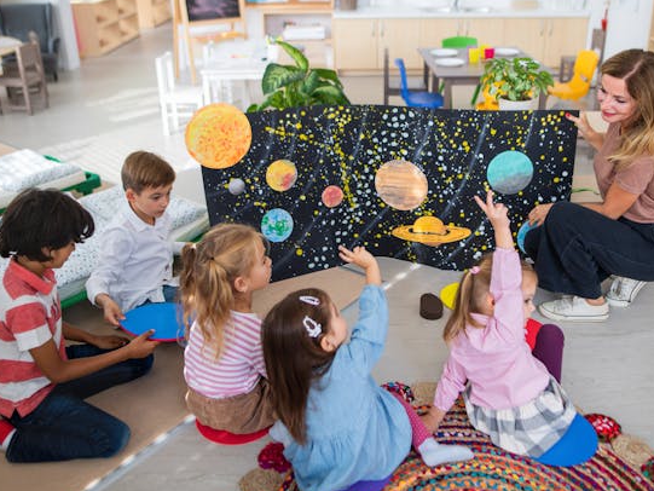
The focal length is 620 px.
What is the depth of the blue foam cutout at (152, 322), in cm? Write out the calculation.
Opposite edges: (120, 324), (182, 322)
Physical span ≈ 26.7 cm
Span in pixels = √((182 − 120)² + (324 − 322)²) = 62 px
Distance from the camera = focal length × physical span ÷ span in pixels = 620 × 26.7 ÷ 62 = 267.0 cm
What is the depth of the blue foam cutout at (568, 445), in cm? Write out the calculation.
Opposite edges: (586, 417), (544, 464)
Physical span ≈ 21.4 cm
Span in pixels = √((586 − 544)² + (464 − 417)²) = 63 px
Distance from the camera = focal length × physical span ÷ span in pixels = 620 × 21.4 ÷ 63 = 210.6 cm
